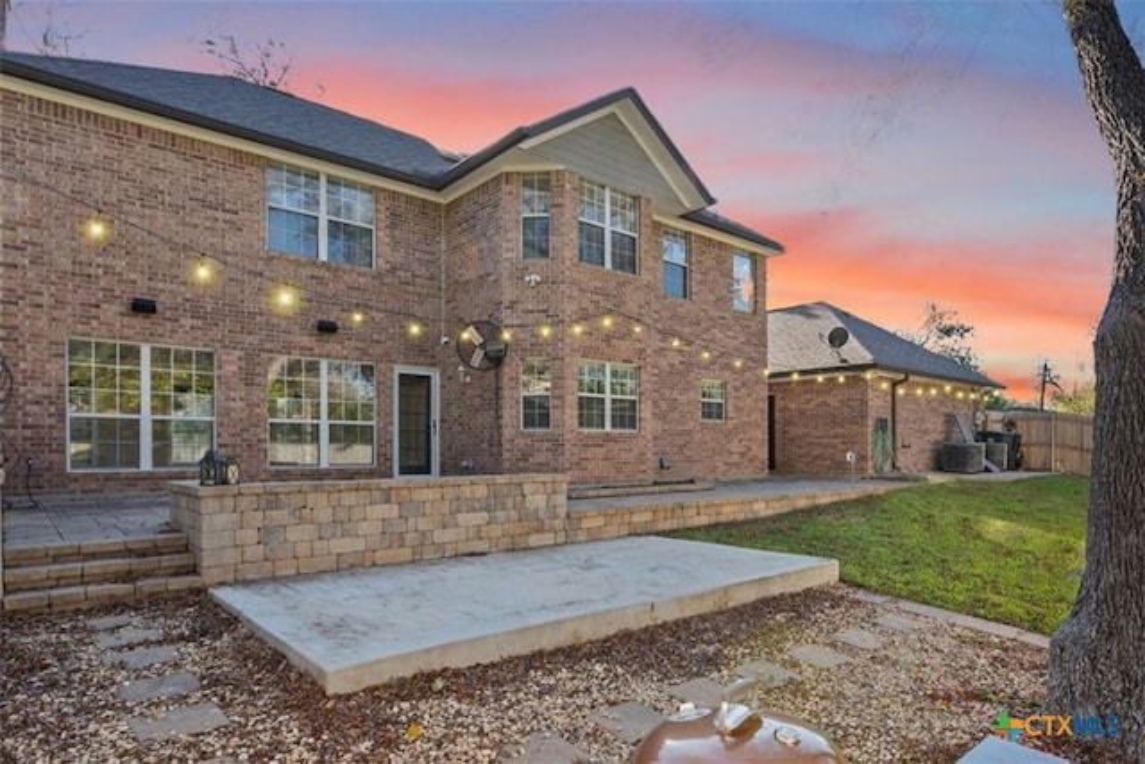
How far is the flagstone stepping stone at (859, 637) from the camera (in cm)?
514.1
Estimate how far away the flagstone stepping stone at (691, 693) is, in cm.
392.6
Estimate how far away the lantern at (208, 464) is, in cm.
585.2
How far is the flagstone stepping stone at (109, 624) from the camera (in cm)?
487.5
